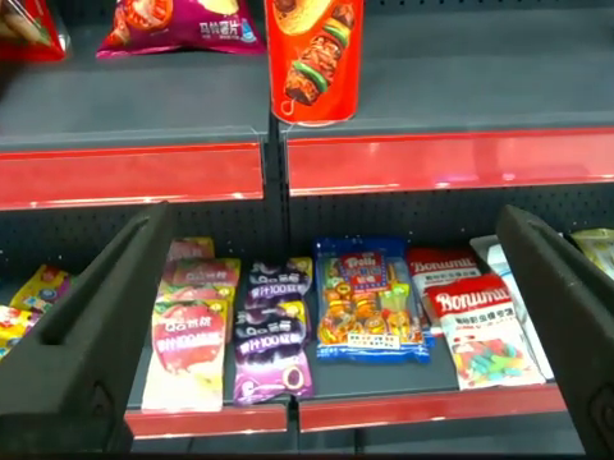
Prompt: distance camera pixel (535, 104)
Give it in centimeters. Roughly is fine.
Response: 32

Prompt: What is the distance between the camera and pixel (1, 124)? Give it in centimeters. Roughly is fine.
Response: 32

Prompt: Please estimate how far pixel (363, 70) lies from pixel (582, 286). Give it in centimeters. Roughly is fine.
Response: 33

